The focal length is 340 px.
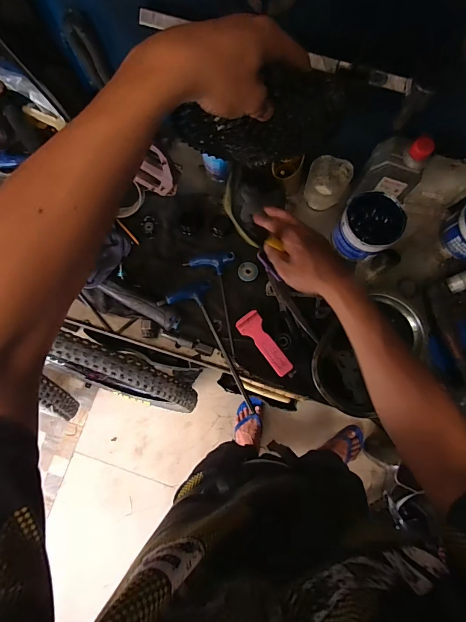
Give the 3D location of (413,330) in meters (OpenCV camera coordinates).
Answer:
(0.320, 0.033, 0.603)

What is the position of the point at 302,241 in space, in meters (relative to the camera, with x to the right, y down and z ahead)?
(0.086, -0.087, 0.417)

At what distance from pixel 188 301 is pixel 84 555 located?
47.85 inches

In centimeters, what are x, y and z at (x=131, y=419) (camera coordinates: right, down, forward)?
(-42.1, 44.3, 141.5)

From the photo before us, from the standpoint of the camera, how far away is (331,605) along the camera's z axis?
0.732ft

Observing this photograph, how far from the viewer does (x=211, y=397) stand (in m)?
1.41

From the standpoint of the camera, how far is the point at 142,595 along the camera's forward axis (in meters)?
0.20

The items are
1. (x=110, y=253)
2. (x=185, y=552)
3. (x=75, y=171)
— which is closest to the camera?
(x=75, y=171)

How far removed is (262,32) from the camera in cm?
25.1

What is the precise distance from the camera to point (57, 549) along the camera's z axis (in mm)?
1307

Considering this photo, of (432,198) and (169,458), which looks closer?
(432,198)

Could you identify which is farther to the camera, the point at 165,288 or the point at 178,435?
the point at 178,435

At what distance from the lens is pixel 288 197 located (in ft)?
2.13

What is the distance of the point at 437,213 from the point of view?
636mm

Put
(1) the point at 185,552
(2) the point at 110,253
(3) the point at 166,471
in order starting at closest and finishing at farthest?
1. (1) the point at 185,552
2. (2) the point at 110,253
3. (3) the point at 166,471

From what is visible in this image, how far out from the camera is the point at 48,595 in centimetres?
20.5

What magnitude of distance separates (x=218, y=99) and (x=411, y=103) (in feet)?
1.10

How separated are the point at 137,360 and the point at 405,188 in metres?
0.69

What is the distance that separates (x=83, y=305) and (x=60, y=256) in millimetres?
438

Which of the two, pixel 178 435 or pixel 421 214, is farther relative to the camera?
pixel 178 435

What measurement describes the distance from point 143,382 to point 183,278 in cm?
35.7

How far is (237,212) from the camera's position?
53.3 cm

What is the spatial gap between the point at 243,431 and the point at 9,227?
1.26 metres
